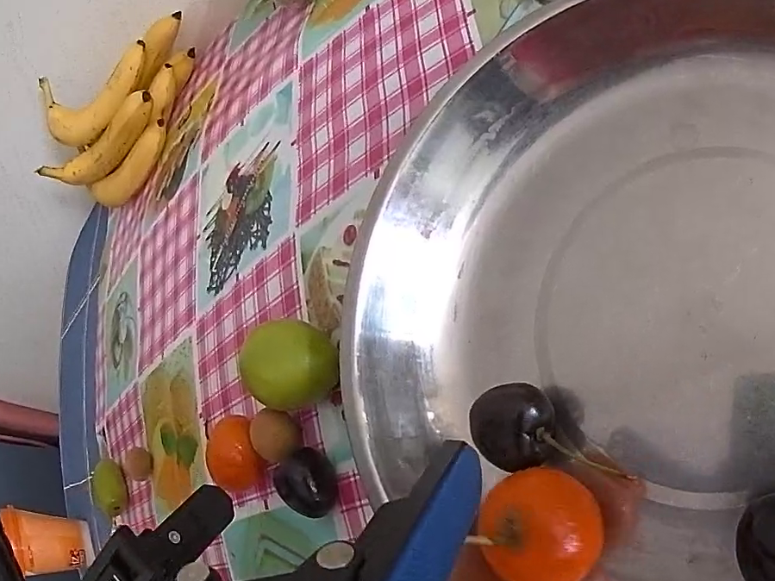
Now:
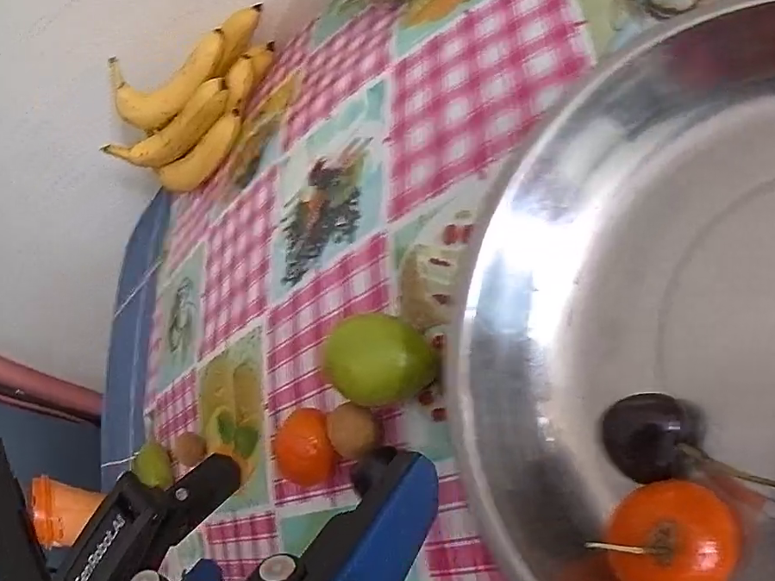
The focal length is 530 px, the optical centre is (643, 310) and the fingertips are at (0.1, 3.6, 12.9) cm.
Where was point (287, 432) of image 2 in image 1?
[216, 440]
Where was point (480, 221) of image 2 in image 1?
[366, 223]
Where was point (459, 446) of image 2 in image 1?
[358, 445]
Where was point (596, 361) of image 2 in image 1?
[481, 354]
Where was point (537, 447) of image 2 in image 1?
[427, 442]
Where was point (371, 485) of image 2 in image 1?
[295, 486]
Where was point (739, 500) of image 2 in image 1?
[620, 485]
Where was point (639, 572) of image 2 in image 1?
[511, 561]
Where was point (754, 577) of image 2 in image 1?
[641, 561]
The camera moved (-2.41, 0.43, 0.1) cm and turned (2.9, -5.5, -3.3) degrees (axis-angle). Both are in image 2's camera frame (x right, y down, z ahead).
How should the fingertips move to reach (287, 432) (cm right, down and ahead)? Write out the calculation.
In image 1: (216, 440)
Lens distortion: too large to triangulate
Estimated depth ≈ 20.1 cm
Right of the camera ≈ -16.5 cm
Down from the camera ≈ 5.7 cm
From the fingertips = (right, down, depth) − fingertips = (-16.5, 5.7, 20.1) − (0.1, 3.6, 12.9) = (-16.6, 2.1, 7.2) cm
Between the fingers? no
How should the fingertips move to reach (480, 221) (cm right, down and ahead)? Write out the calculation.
In image 1: (366, 223)
Lens distortion: too large to triangulate
Estimated depth ≈ 18.0 cm
Right of the camera ≈ -5.8 cm
Down from the camera ≈ -3.1 cm
From the fingertips = (right, down, depth) − fingertips = (-5.8, -3.1, 18.0) − (0.1, 3.6, 12.9) = (-5.9, -6.7, 5.1) cm
Between the fingers? no
